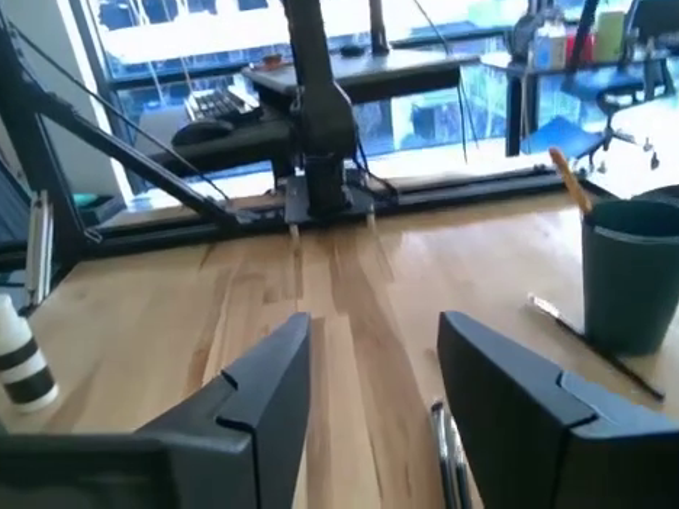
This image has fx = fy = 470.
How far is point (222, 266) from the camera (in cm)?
59.0
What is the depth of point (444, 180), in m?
0.720
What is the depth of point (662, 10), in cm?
222.8
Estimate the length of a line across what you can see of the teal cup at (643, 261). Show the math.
Real size ≈ 12.2 cm
Opposite edges: (643, 197), (643, 354)
Size in the image = 354 − 197 = 157 px
